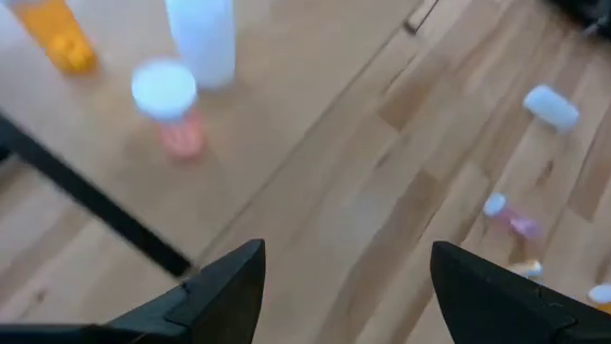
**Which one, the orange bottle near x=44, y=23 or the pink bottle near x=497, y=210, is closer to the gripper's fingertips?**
The orange bottle.

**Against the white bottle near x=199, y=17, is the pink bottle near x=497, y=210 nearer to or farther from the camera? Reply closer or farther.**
Farther.

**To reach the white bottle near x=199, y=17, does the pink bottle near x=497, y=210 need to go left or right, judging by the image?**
Left.

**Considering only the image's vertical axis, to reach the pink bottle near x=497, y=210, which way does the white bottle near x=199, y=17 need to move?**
Down.

